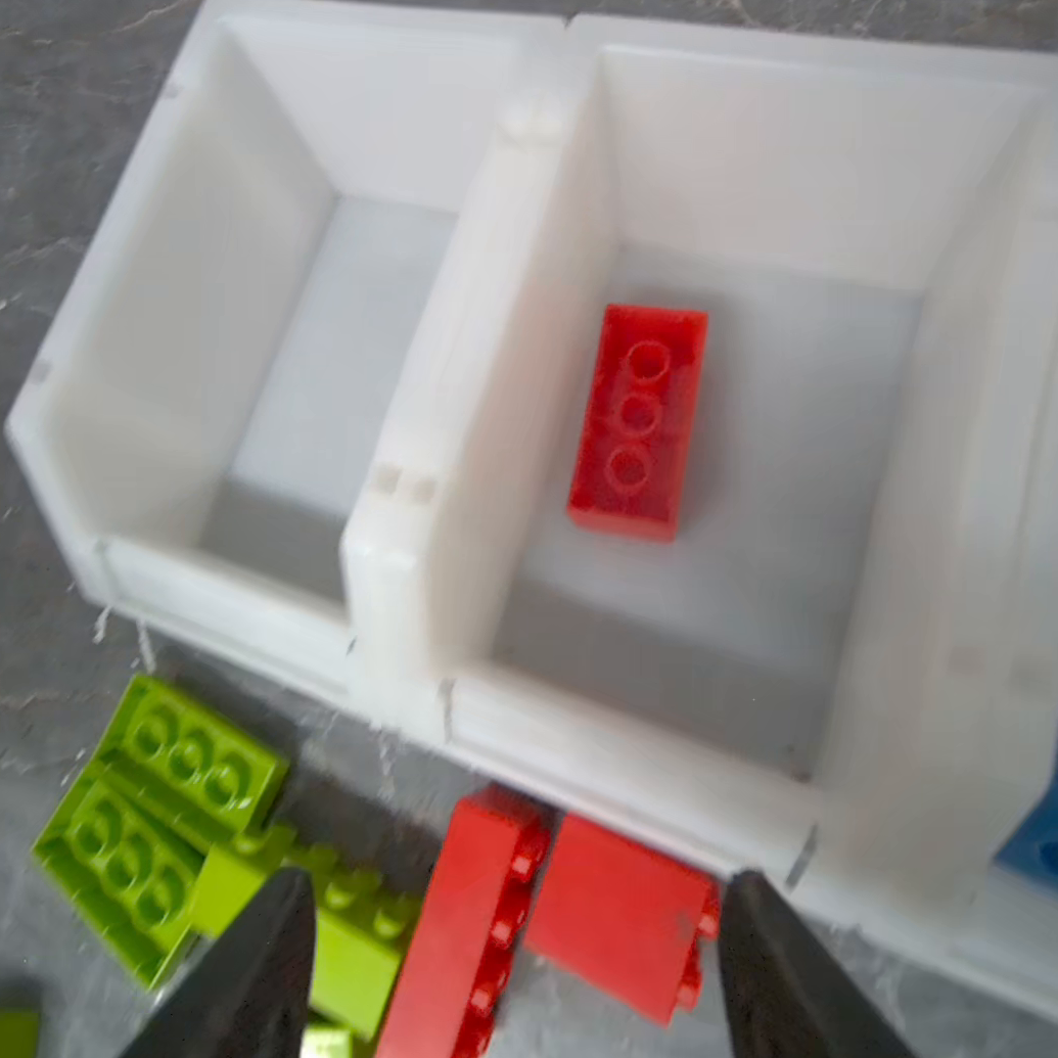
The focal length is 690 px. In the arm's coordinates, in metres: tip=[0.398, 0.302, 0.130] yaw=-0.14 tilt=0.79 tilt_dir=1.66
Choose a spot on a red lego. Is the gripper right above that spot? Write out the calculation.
Red lego: at (626, 912)
Where the gripper would land: (592, 823)
Offset right in the picture ≈ 0.008 m
Offset up in the picture ≈ -0.018 m
Picture right, in the arm's axes = (cos(yaw), sin(yaw)) = (cos(-0.14), sin(-0.14)) = (0.990, -0.140)
Picture up, in the arm's axes = (-sin(yaw), cos(yaw)) = (0.140, 0.990)
Move = offset right · picture right + offset up · picture up = 0.008 · (0.990, -0.140) + (-0.018) · (0.140, 0.990) = (0.005, -0.019) m
New position = tip + move = (0.398, 0.302) + (0.005, -0.019) = (0.403, 0.283) m
Length of the move = √(0.005² + (-0.019)²) = 0.01965 m
Lined up (within 0.02 m)? 0.01965 < 0.02, so yes
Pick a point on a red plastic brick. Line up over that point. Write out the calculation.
Red plastic brick: at (626, 495)
Where the gripper would land: (592, 823)
Offset right in the picture ≈ 0.012 m
Offset up in the picture ≈ 0.082 m
Picture right, in the arm's axes = (cos(yaw), sin(yaw)) = (cos(-0.14), sin(-0.14)) = (0.990, -0.140)
Picture up, in the arm's axes = (-sin(yaw), cos(yaw)) = (0.140, 0.990)
Move = offset right · picture right + offset up · picture up = 0.012 · (0.990, -0.140) + 0.082 · (0.140, 0.990) = (0.023, 0.080) m
New position = tip + move = (0.398, 0.302) + (0.023, 0.080) = (0.421, 0.382) m
Length of the move = √(0.023² + 0.080²) = 0.083 m
Lined up already (within 0.02 m)? 0.083 ≥ 0.02, so no
